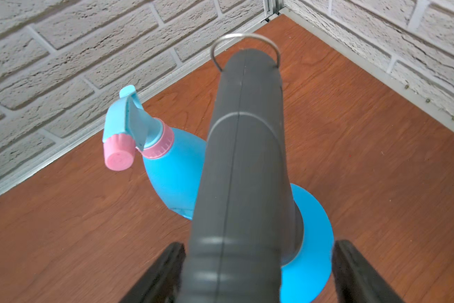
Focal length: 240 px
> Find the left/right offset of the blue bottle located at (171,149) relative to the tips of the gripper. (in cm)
left by 8.2
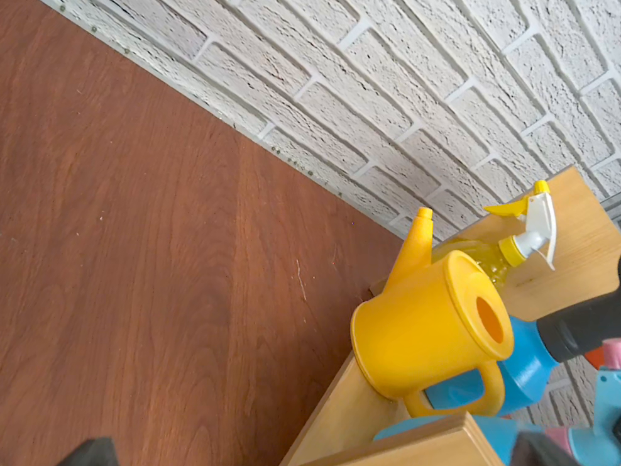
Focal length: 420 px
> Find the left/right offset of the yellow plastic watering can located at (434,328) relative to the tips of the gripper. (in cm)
right by 9.9
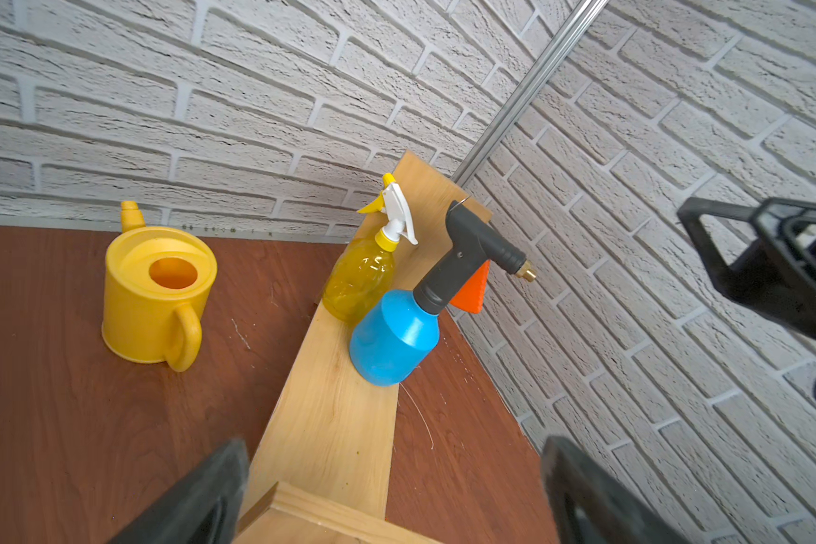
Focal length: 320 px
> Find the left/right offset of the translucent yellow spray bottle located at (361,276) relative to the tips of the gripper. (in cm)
left by 4.9
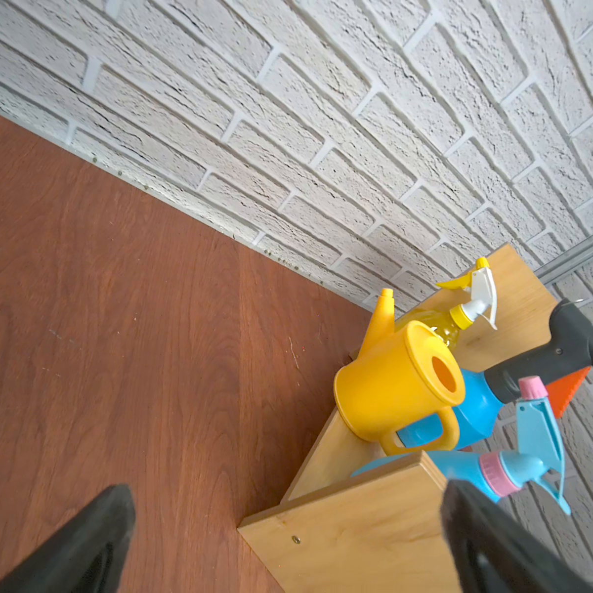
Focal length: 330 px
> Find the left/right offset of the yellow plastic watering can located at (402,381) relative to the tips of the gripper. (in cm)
right by 11.7
